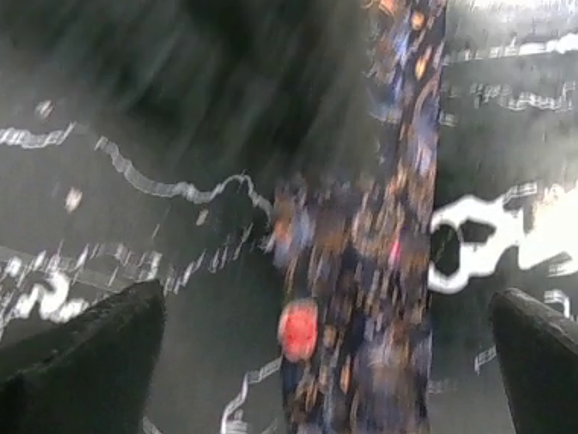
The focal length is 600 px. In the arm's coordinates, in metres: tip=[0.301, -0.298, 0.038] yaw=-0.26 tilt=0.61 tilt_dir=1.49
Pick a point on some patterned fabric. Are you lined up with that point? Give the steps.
Patterned fabric: pixel (352, 244)
Spot straight below the gripper: (330, 300)
Offset right in the picture ≈ 0.006 m
Offset up in the picture ≈ 0.016 m
Picture right, in the arm's axes = (cos(yaw), sin(yaw)) = (cos(-0.26), sin(-0.26)) = (0.966, -0.257)
Picture up, in the arm's axes = (-sin(yaw), cos(yaw)) = (0.257, 0.966)
Move = offset right × picture right + offset up × picture up = 0.006 × (0.966, -0.257) + 0.016 × (0.257, 0.966) = (0.010, 0.014) m
Target = tip + move = (0.301, -0.298) + (0.010, 0.014) = (0.311, -0.284) m
Length of the move = √(0.010² + 0.014²) = 0.017 m
Lined up (within 0.02 m)? 0.017 < 0.02, so yes
